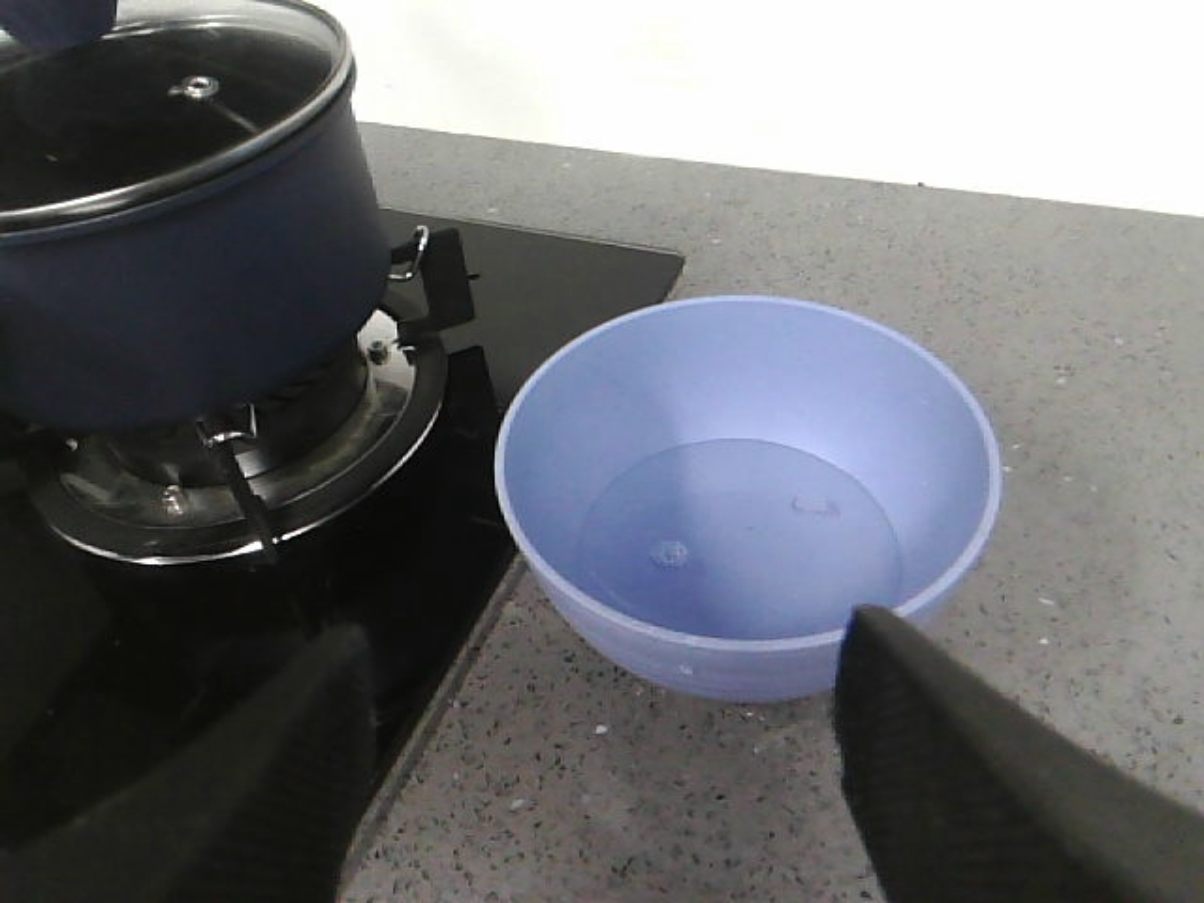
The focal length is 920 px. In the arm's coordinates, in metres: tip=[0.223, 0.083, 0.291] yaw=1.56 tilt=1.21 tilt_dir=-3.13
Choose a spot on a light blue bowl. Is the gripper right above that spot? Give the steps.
Light blue bowl: pixel (749, 488)
Going straight down, the gripper lands: below the picture
Gap right in the picture ≈ 0.041 m
Gap up in the picture ≈ 0.170 m
Picture right, in the arm's axes = (cos(yaw), sin(yaw)) = (cos(1.56), sin(1.56)) = (0.011, 1.000)
Picture up, in the arm's axes = (-sin(yaw), cos(yaw)) = (-1.000, 0.011)
Move = gap right × picture right + gap up × picture up = 0.041 × (0.011, 1.000) + 0.170 × (-1.000, 0.011) = (-0.170, 0.043) m
Target = tip + move = (0.223, 0.083) + (-0.170, 0.043) = (0.053, 0.126) m
Length of the move = √((-0.170)² + 0.043²) = 0.175 m
Lined up (within 0.02 m)? 0.175 ≥ 0.02, so no
